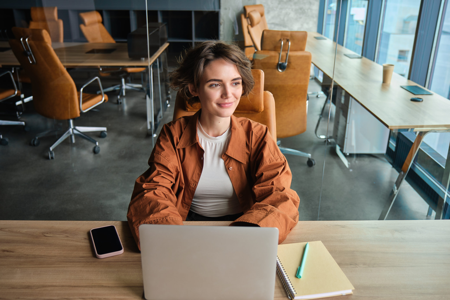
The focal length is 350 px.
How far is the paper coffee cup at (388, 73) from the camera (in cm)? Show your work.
Opposite edges: (388, 63), (385, 83)
Actual size across the line of sight ≈ 13.4 cm
Size in pixels = √((388 - 385)² + (83 - 63)²) = 20 px
Distance from the camera = focal length · actual size / size in pixels = 350 · 13.4 / 20 = 234.5 cm
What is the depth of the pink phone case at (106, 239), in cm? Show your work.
Opposite edges: (103, 226), (110, 256)
Actual size across the line of sight ≈ 9.0 cm
Size in pixels = √((110 - 103)² + (256 - 226)²) = 31 px
Distance from the camera = focal length · actual size / size in pixels = 350 · 9.0 / 31 = 101.6 cm
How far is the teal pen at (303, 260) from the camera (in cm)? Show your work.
Opposite edges: (307, 242), (298, 278)
Actual size across the line of sight ≈ 10.4 cm
Size in pixels = √((307 - 298)² + (278 - 242)²) = 37 px
Distance from the camera = focal length · actual size / size in pixels = 350 · 10.4 / 37 = 98.4 cm
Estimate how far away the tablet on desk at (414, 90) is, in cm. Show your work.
Opposite edges: (400, 86), (432, 94)
Actual size across the line of sight ≈ 22.0 cm
Size in pixels = √((432 - 400)² + (94 - 86)²) = 33 px
Distance from the camera = focal length · actual size / size in pixels = 350 · 22.0 / 33 = 233.3 cm
